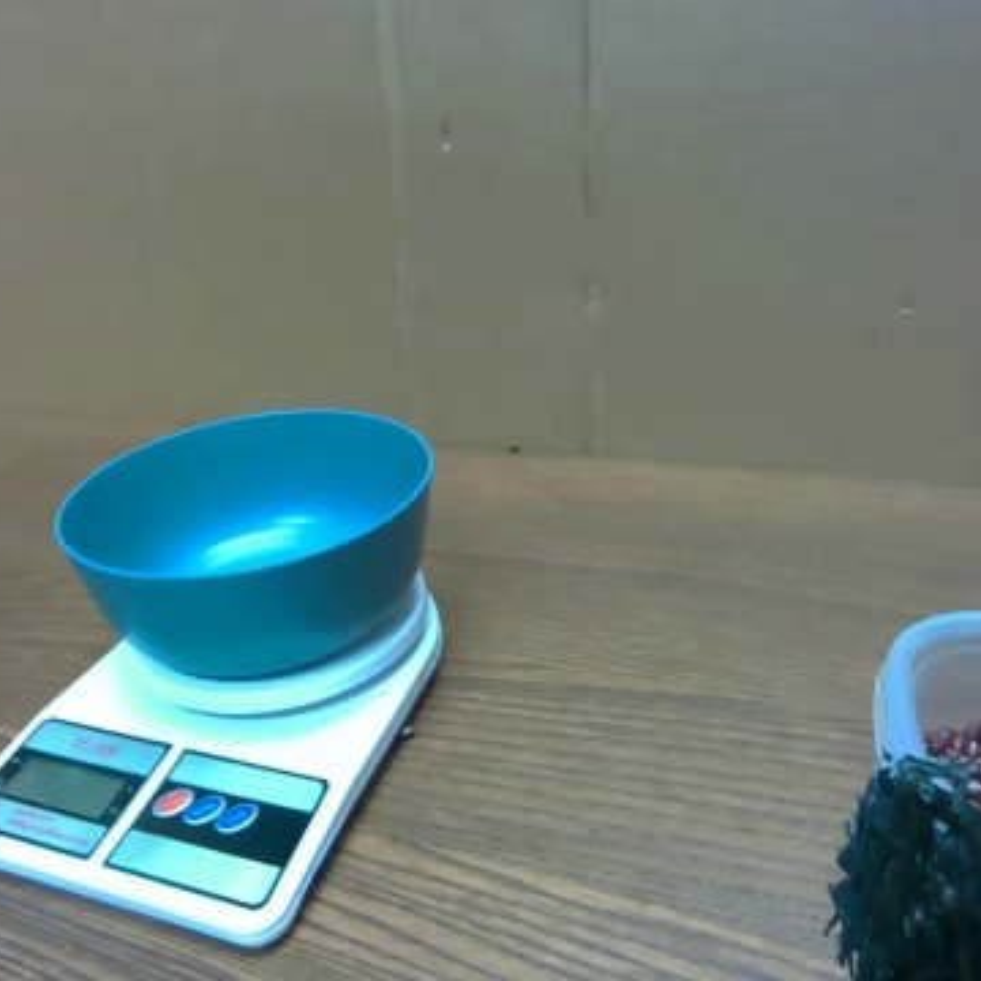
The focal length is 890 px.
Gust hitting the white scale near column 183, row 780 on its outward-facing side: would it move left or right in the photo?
Right

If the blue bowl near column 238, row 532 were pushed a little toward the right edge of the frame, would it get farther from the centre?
No

